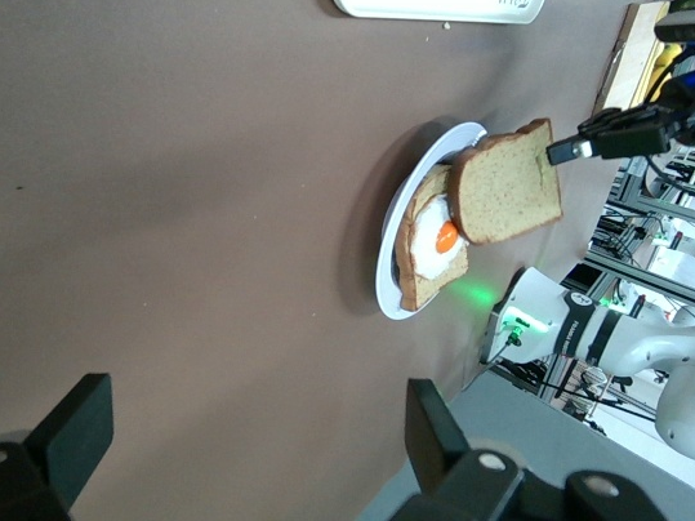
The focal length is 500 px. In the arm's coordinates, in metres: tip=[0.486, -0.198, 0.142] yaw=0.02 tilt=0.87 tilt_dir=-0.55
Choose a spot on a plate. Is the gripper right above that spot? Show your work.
Plate: pixel (463, 134)
Where the gripper would land: (65, 241)
Offset right in the image ≈ 0.387 m
Offset up in the image ≈ -0.042 m, ignoring height (the point only appears above the landing spot because of the viewpoint)
Image right, in the arm's axes = (cos(yaw), sin(yaw)) = (cos(0.02), sin(0.02)) = (1.000, 0.020)
Image up, in the arm's axes = (-sin(yaw), cos(yaw)) = (-0.020, 1.000)
Move = offset right · image right + offset up · image up = 0.387 · (1.000, 0.020) + (-0.042) · (-0.020, 1.000) = (0.388, -0.034) m
New position = tip + move = (0.486, -0.198) + (0.388, -0.034) = (0.874, -0.232) m
Distance to move = √(0.388² + (-0.034)²) = 0.389 m
Lined up (within 0.02 m)? 0.389 ≥ 0.02, so no
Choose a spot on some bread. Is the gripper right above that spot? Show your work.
Bread: pixel (503, 185)
Where the gripper would land: (65, 241)
Offset right in the image ≈ 0.426 m
Offset up in the image ≈ -0.100 m, ignoring height (the point only appears above the landing spot because of the viewpoint)
Image right, in the arm's axes = (cos(yaw), sin(yaw)) = (cos(0.02), sin(0.02)) = (1.000, 0.020)
Image up, in the arm's axes = (-sin(yaw), cos(yaw)) = (-0.020, 1.000)
Move = offset right · image right + offset up · image up = 0.426 · (1.000, 0.020) + (-0.100) · (-0.020, 1.000) = (0.428, -0.091) m
New position = tip + move = (0.486, -0.198) + (0.428, -0.091) = (0.914, -0.289) m
Distance to move = √(0.428² + (-0.091)²) = 0.438 m
Lined up (within 0.02 m)? 0.438 ≥ 0.02, so no
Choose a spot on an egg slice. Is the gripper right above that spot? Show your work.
Egg slice: pixel (437, 243)
Where the gripper would land: (65, 241)
Offset right in the image ≈ 0.339 m
Offset up in the image ≈ -0.142 m
Image right, in the arm's axes = (cos(yaw), sin(yaw)) = (cos(0.02), sin(0.02)) = (1.000, 0.020)
Image up, in the arm's axes = (-sin(yaw), cos(yaw)) = (-0.020, 1.000)
Move = offset right · image right + offset up · image up = 0.339 · (1.000, 0.020) + (-0.142) · (-0.020, 1.000) = (0.342, -0.135) m
New position = tip + move = (0.486, -0.198) + (0.342, -0.135) = (0.828, -0.333) m
Distance to move = √(0.342² + (-0.135)²) = 0.368 m
Lined up (within 0.02 m)? 0.368 ≥ 0.02, so no
